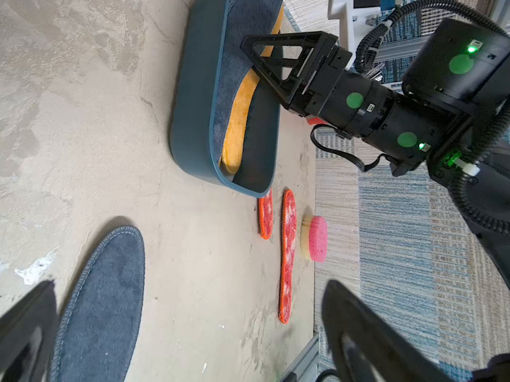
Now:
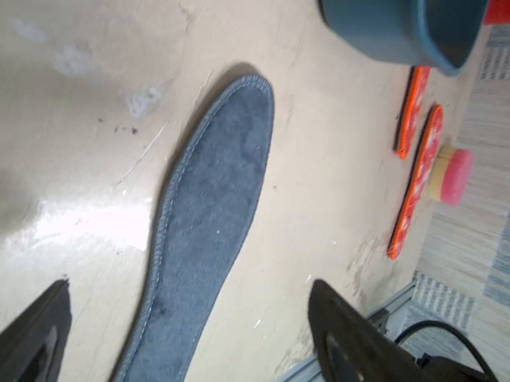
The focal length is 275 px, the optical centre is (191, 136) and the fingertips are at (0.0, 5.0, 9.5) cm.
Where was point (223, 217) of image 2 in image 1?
[110, 339]
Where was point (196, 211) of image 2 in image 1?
[84, 343]
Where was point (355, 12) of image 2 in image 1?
[189, 168]
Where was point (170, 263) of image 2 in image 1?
out of view
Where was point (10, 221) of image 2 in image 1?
out of view
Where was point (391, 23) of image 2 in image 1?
[208, 176]
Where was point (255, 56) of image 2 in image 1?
[124, 210]
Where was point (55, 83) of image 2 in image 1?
out of view
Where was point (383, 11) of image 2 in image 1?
[202, 169]
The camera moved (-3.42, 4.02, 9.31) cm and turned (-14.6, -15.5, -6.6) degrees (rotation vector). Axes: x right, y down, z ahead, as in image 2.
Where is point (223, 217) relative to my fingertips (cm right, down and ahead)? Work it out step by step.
In image 1: (110, 339)
Lens distortion: small
Without the rotation = (110, 339) rotated by (14.6, 15.5, 6.6) degrees = (177, 235)
Disparity in x = 177 - 223 = -46 px
Pixels from centre = 177 - 191 = -14 px
Depth = (focal length * move right - pixels from centre * move ahead) / disparity = (275 * (-3.42) - (-14) * 9.31) / (-46) = (-940.5 - (-130.34)) / (-46) = -810.16 / (-46) = 17.6 cm
Right of the camera ≈ 2.0 cm
Down from the camera ≈ 4.9 cm
Offset = (right, down, depth) - fingertips = (2.0, 4.9, 17.6) - (0.0, 5.0, 9.5) = (2.0, -0.1, 8.1) cm
Between the fingers? no
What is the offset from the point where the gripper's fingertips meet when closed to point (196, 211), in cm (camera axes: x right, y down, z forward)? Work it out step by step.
In image 1: (84, 343)
Lens distortion: small
Without the rotation = (84, 343) rotated by (14.6, 15.5, 6.6) degrees = (157, 233)
Disparity in x = 157 - 196 = -39 px
Pixels from centre = 157 - 191 = -34 px
Depth = (focal length * move right - pixels from centre * move ahead) / disparity = (275 * (-3.42) - (-34) * 9.31) / (-39) = (-940.5 - (-316.54)) / (-39) = -623.96 / (-39) = 16.0 cm
Right of the camera ≈ 0.3 cm
Down from the camera ≈ 4.1 cm
Offset = (right, down, depth) - fingertips = (0.3, 4.1, 16.0) - (0.0, 5.0, 9.5) = (0.3, -0.9, 6.5) cm
Between the fingers? no
